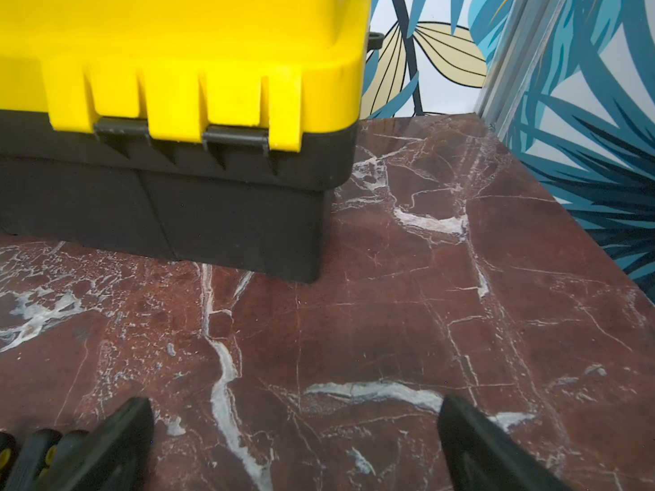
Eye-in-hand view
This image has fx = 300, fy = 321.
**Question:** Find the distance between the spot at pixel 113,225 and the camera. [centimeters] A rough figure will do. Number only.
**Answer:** 22

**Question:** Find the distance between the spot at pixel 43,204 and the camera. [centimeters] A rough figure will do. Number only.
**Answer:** 21

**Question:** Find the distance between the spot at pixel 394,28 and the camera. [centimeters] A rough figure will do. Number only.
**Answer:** 38

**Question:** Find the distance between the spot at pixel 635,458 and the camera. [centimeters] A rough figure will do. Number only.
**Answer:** 18

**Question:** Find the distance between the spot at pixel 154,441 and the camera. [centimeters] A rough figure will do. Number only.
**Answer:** 16

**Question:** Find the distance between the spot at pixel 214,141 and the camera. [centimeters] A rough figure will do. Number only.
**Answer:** 12

